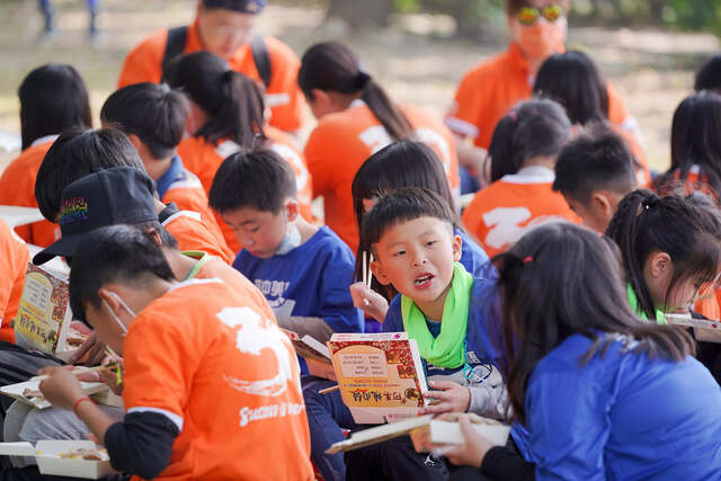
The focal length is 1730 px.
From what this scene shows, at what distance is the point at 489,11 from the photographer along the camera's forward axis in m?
25.2

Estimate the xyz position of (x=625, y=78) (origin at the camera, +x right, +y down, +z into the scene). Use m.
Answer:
(3.14, -1.92, 20.51)

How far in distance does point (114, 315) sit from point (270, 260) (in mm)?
2263

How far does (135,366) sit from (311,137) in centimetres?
461

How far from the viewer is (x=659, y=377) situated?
3.82m

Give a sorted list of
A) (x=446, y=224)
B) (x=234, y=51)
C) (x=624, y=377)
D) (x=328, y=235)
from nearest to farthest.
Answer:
(x=624, y=377) → (x=446, y=224) → (x=328, y=235) → (x=234, y=51)

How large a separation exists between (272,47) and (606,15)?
16.8 meters

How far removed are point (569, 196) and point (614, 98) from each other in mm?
3014

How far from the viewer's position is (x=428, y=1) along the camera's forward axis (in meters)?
27.1

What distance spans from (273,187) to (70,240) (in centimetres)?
132

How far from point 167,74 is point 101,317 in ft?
14.6

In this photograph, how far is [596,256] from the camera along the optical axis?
153 inches

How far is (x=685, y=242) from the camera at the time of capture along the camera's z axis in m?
5.06

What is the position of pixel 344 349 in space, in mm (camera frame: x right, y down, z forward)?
(-45, 302, 4778)

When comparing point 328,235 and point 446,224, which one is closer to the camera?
point 446,224

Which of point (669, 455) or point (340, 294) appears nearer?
point (669, 455)

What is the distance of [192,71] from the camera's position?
7.72 m

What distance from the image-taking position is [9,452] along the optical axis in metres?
4.37

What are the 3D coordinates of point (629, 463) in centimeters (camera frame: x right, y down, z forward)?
(61, 50, 392)

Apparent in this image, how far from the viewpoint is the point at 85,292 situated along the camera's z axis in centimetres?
398

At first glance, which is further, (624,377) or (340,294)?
(340,294)

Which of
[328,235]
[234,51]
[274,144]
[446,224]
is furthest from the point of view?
[234,51]

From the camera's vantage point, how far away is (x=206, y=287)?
4093 mm
